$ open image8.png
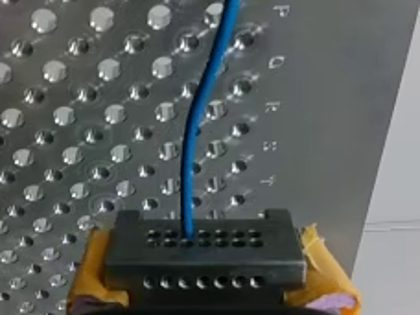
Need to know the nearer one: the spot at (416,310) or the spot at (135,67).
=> The spot at (135,67)
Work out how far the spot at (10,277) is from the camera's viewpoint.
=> 27.5 cm
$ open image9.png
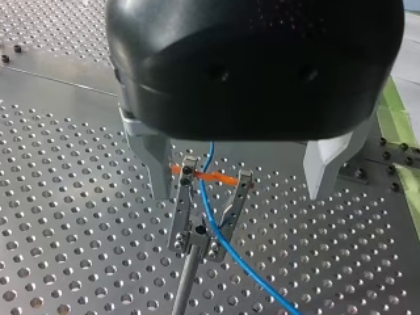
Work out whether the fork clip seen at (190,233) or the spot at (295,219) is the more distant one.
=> The spot at (295,219)
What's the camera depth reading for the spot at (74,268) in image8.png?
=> 27.3 cm
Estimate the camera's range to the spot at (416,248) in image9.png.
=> 39.6 cm
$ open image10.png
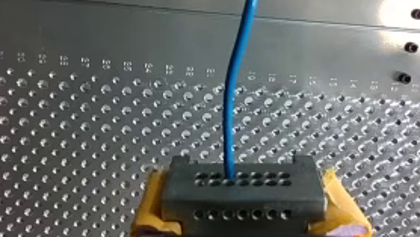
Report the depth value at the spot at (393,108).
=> 44.2 cm
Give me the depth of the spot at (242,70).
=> 43.8 cm
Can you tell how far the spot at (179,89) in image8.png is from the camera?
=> 21.5 cm
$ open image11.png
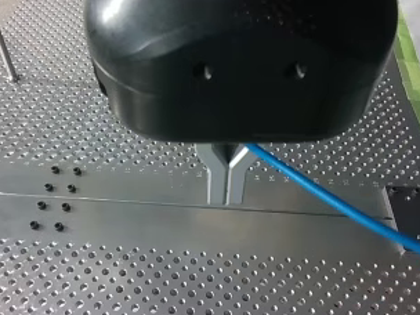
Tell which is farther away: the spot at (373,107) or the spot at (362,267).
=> The spot at (373,107)
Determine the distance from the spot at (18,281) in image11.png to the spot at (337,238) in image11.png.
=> 37.6 cm
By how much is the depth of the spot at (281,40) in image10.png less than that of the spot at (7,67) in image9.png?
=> 7.4 cm
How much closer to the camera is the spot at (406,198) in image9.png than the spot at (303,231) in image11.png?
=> 7.0 cm
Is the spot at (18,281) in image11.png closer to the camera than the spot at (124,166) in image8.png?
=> No
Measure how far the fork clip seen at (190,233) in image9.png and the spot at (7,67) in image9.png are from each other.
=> 41.1 cm
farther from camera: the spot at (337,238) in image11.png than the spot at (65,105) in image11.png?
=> No
